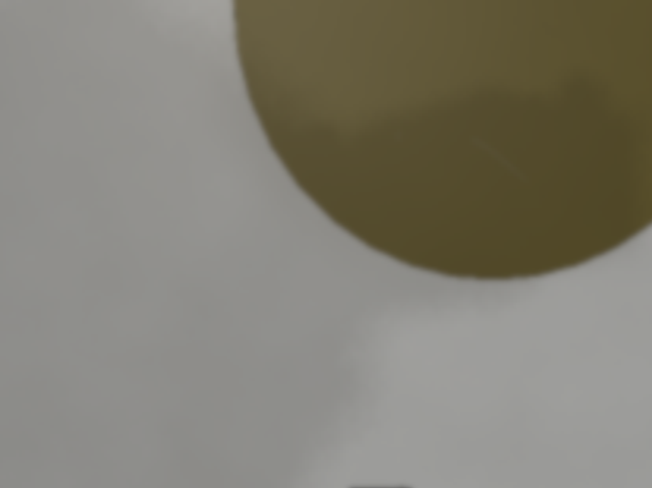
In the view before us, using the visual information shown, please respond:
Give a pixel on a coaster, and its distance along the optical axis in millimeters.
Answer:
(496, 1), 214 millimeters

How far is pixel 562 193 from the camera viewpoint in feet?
0.739

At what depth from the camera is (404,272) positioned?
23.0 cm

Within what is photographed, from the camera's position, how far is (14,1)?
209 mm

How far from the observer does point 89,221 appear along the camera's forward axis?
0.722 feet

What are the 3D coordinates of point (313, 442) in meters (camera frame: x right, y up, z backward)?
(-0.002, -0.041, -0.237)

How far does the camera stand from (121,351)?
0.227 metres

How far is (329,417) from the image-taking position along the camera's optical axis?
0.775ft

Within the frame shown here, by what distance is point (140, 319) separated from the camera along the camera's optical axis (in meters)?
0.226

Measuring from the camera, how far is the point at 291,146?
21.6 cm
